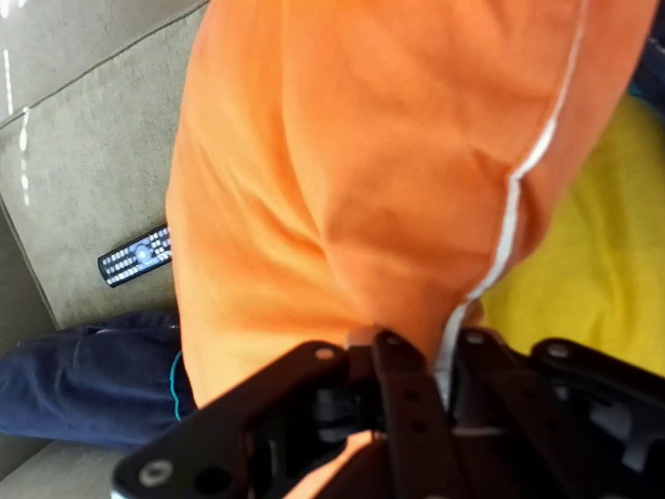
Between pixel (333, 366) and pixel (17, 145), the one more in the foreground is pixel (333, 366).
The image puts pixel (77, 369) at a depth of 64.6 cm.
The depth of pixel (116, 203) minus the depth of pixel (384, 363) comes out to 60.0 cm.
The direct distance between pixel (14, 233) and pixel (17, 145) works out to 15.7 cm.
The distance between the lens and pixel (540, 278) is 35.2 cm.
The distance between the lens and pixel (14, 233) is 84.9 cm.
Straight-line distance, pixel (333, 366) to pixel (116, 203): 68.2 cm.
